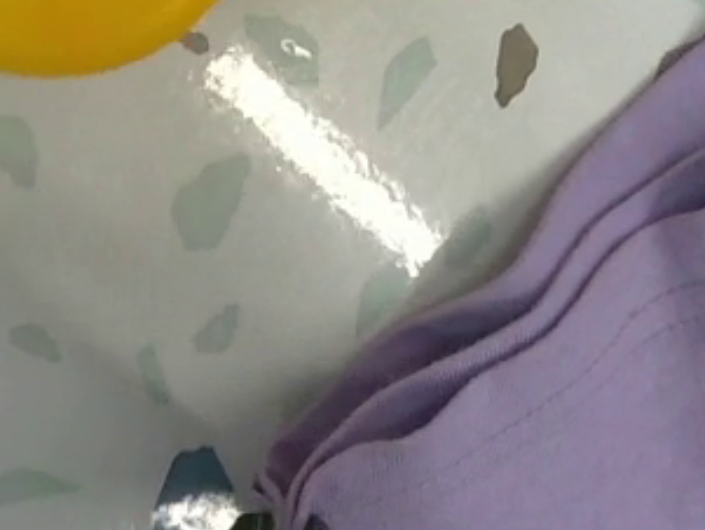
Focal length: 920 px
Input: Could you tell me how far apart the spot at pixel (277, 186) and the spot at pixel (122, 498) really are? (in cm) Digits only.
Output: 5.9
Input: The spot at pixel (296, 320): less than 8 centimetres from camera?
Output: No
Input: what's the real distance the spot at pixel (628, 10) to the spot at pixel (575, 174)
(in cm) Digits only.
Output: 2.8
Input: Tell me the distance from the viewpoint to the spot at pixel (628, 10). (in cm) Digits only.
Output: 15.9
